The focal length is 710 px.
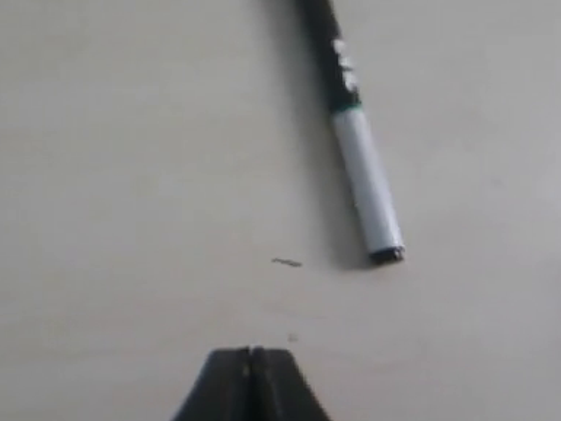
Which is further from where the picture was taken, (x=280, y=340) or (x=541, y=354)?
(x=541, y=354)

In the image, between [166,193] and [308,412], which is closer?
[308,412]

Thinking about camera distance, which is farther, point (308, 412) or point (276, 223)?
point (276, 223)

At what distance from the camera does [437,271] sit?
1.091 ft

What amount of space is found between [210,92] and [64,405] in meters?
0.147

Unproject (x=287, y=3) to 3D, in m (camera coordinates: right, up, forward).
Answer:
(0.003, 0.100, 0.348)

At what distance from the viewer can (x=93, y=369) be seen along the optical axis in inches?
10.92

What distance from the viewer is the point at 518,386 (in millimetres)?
329

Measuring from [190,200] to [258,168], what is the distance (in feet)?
0.115

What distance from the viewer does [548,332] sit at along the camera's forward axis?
0.341 meters

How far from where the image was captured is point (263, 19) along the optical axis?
34.2 centimetres

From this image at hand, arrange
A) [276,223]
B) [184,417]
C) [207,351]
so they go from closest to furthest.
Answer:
[184,417], [207,351], [276,223]

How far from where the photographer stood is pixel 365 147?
329 mm

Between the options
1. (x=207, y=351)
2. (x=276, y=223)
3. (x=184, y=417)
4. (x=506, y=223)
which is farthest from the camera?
(x=506, y=223)

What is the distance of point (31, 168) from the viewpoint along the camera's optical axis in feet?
0.955

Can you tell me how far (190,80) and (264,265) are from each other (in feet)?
0.296

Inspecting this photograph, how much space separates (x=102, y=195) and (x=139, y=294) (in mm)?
44

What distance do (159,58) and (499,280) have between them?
0.187 meters

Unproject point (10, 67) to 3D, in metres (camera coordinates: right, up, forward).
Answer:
(-0.114, 0.060, 0.300)

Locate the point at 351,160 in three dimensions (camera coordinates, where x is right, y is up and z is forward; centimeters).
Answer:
(3.2, 2.2, 32.6)

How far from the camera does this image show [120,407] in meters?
0.277

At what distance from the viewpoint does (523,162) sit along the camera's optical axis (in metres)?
0.362

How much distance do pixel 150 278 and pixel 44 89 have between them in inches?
3.66
